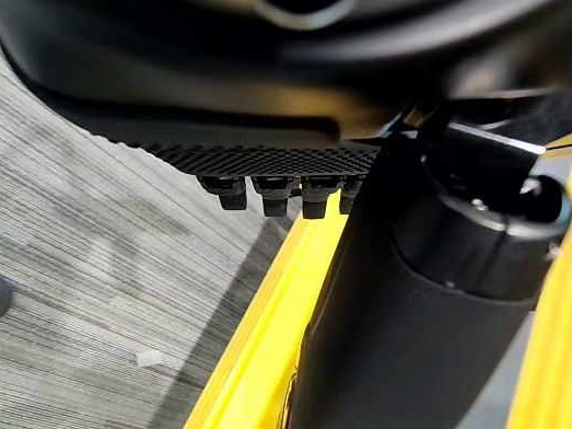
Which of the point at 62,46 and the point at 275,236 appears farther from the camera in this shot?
the point at 275,236

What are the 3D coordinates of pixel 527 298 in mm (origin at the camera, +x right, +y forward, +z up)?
(46, 60, -16)

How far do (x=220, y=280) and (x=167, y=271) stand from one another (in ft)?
0.360

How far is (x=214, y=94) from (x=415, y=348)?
6.1 cm

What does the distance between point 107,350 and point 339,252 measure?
24.05 inches

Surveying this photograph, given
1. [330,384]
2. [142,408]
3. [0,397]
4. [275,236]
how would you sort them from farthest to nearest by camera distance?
[275,236] > [142,408] > [0,397] > [330,384]

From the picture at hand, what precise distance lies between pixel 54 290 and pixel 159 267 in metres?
0.156

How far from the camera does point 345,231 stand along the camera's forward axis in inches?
2.90

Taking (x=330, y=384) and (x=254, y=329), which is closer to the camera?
(x=330, y=384)

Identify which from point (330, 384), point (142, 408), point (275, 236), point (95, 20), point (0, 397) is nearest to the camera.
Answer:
point (95, 20)

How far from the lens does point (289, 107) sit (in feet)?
0.191

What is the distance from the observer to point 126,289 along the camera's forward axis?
572 millimetres

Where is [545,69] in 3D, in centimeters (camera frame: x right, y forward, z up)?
(3.7, 4.7, 2.1)

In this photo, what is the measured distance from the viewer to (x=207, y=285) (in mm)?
662

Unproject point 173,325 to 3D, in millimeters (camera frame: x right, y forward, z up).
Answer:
(-211, 619, -210)

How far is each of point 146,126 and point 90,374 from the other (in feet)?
2.039

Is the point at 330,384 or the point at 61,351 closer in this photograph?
the point at 330,384

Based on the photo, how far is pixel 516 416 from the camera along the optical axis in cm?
24.7

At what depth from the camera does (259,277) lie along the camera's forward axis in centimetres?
73.8

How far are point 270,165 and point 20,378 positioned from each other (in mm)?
604

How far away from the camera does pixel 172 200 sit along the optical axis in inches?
24.52

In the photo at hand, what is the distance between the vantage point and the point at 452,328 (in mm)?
61

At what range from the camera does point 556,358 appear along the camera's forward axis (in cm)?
24.7
